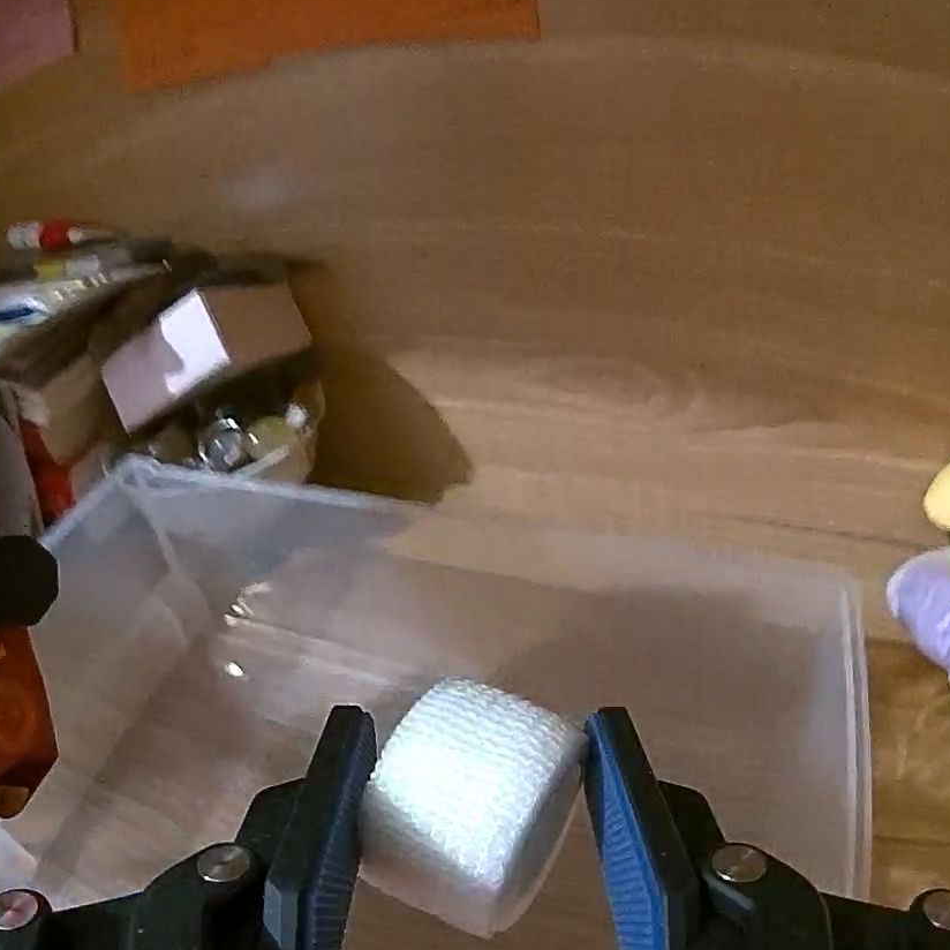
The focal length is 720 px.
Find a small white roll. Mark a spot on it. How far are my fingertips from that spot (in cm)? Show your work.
Where the fingertips would meet: at (479, 752), depth ≈ 12.9 cm
Small white roll: at (469, 800), depth ≈ 9.7 cm
Ahead = object depth − fingertip depth = 9.7 − 12.9 = -3.2 cm
Right of the fingertips ≈ -0.2 cm
Down from the fingertips ≈ -0.2 cm
Distance = √(ahead² + right² + down²) = √((-3.2)² + (-0.2)² + (-0.2)²) = 3.2 cm
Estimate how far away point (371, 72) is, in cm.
24.3
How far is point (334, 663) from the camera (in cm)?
27.2
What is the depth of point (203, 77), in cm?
25.9
